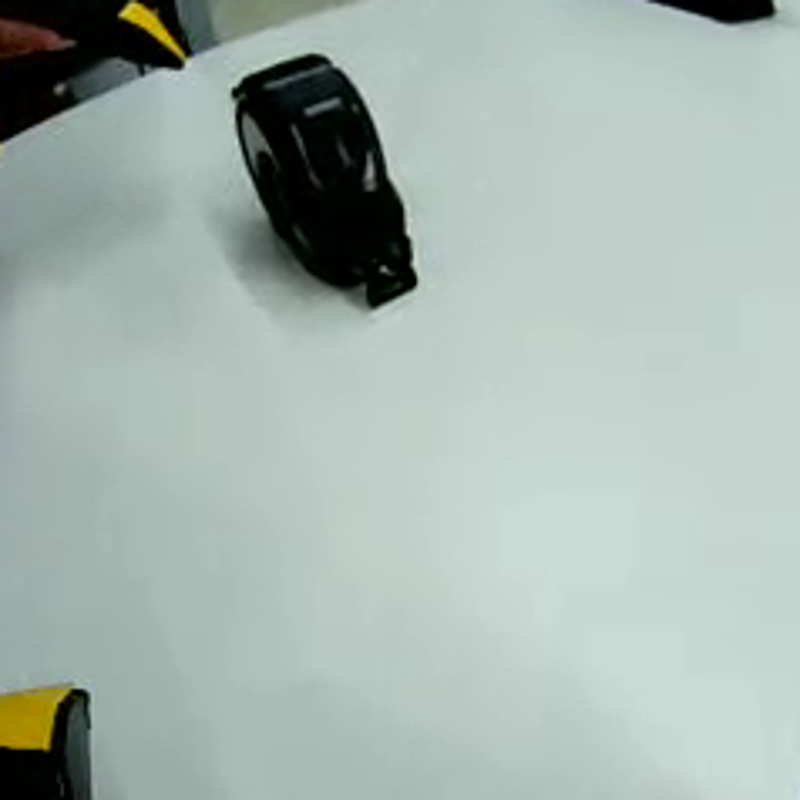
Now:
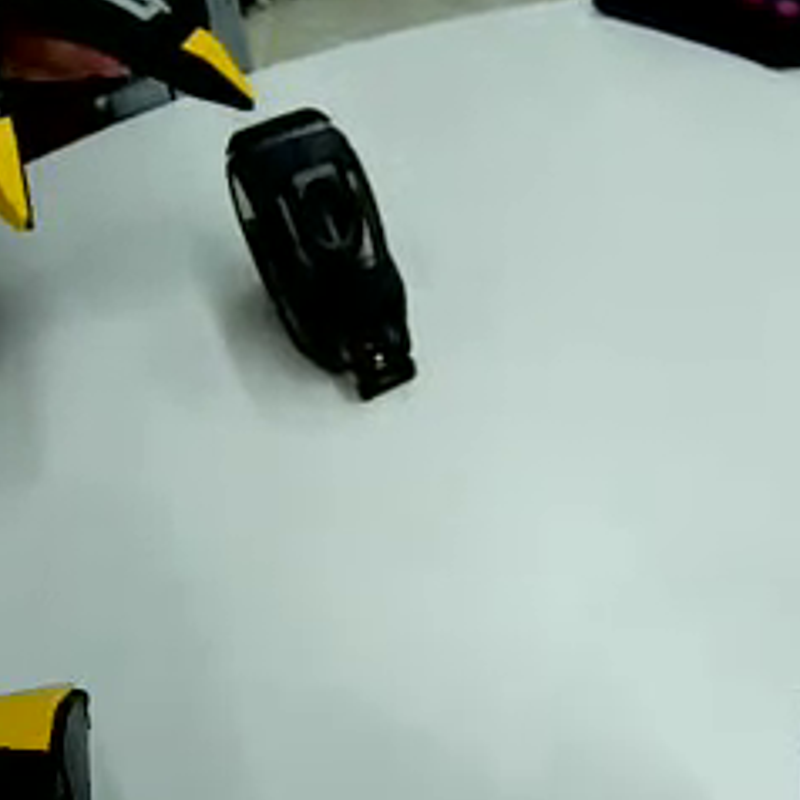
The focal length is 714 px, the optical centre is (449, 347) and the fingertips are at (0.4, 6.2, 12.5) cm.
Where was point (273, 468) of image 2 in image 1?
[292, 371]
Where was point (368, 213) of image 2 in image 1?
[370, 141]
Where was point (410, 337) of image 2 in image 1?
[411, 249]
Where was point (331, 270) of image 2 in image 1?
[338, 193]
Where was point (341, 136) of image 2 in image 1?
[343, 75]
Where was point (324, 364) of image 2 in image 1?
[331, 280]
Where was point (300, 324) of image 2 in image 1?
[310, 243]
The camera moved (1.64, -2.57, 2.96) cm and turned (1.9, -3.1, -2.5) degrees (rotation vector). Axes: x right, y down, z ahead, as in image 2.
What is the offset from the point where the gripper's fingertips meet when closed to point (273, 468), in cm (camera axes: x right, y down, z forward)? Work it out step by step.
Match in image 1: (292, 371)
Lens distortion: small
With the camera's turn undone = (292, 371) rotated by (-1.9, 3.1, 2.5) degrees = (330, 388)
Shift in y = 388 - 468 = -80 px
Pixels from centre = 388 - 347 = 41 px
Depth = (focal length * move down - pixels from centre * move ahead) / shift = (714 * (-2.57) - 41 * 2.96) / (-80) = (-1834.98 - 121.36) / (-80) = -1956.34 / (-80) = 24.5 cm
Right of the camera ~ -6.2 cm
Down from the camera ~ 4.3 cm
Offset = (right, down, depth) - fingertips = (-6.2, 4.3, 24.5) - (0.4, 6.2, 12.5) = (-6.6, -1.9, 12.0) cm
Between the fingers? no
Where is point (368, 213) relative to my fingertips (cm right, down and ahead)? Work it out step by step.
Match in image 1: (370, 141)
Lens distortion: small
With the camera's turn undone = (370, 141) rotated by (-1.9, 3.1, 2.5) degrees = (418, 165)
Shift in x = 418 - 368 = 50 px
Pixels from centre = 418 - 449 = -31 px
Depth = (focal length * move right - pixels from centre * move ahead) / shift = (714 * 1.64 - (-31) * 2.96) / 50 = (1170.96 - (-91.76)) / 50 = 1262.72 / 50 = 25.3 cm
Right of the camera = (x - centre x) * depth / focal length = (368 - 449) * 25.3 / 714 = -2.9 cm
Down from the camera = (y - centre y) * depth / focal length = (213 - 347) * 25.3 / 714 = -4.7 cm
Offset = (right, down, depth) - fingertips = (-2.9, -4.7, 25.3) - (0.4, 6.2, 12.5) = (-3.3, -10.9, 12.8) cm
Between the fingers? no
